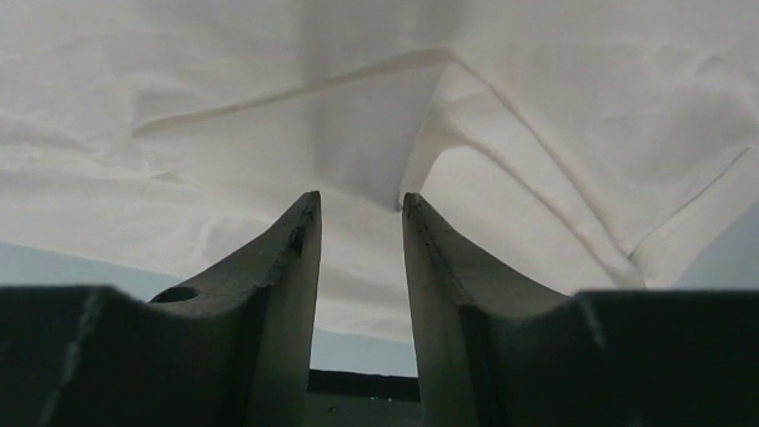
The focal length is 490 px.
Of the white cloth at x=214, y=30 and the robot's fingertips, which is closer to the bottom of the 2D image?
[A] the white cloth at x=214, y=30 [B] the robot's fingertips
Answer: B
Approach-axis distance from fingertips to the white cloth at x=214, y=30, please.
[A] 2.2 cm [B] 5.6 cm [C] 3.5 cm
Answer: C
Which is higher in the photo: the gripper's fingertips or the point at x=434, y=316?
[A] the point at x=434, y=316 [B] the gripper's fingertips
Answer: B
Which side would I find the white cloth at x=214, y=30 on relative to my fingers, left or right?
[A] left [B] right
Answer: A
